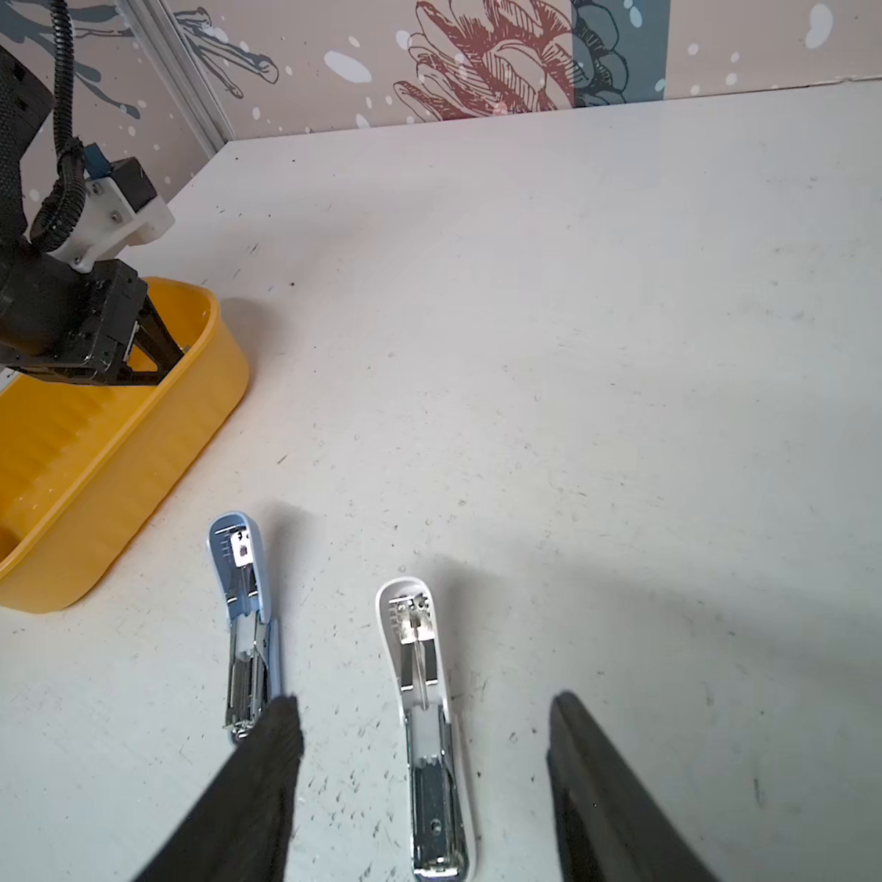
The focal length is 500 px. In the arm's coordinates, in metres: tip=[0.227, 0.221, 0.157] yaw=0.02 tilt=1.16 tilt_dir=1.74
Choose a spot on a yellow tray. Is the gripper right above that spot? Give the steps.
Yellow tray: pixel (26, 506)
Spot straight below the gripper: (531, 788)
Gap right in the picture: about -0.377 m
Gap up in the picture: about 0.188 m
Picture right, in the arm's axes = (cos(yaw), sin(yaw)) = (cos(0.02), sin(0.02)) = (1.000, 0.020)
Picture up, in the arm's axes = (-sin(yaw), cos(yaw)) = (-0.020, 1.000)
Move = gap right * picture right + gap up * picture up = -0.377 * (1.000, 0.020) + 0.188 * (-0.020, 1.000) = (-0.381, 0.180) m
New position = tip + move = (0.227, 0.221) + (-0.381, 0.180) = (-0.154, 0.401) m
Length of the move = sqrt((-0.381)^2 + 0.180^2) = 0.421 m
Lined up (within 0.02 m)? 0.421 >= 0.02, so no
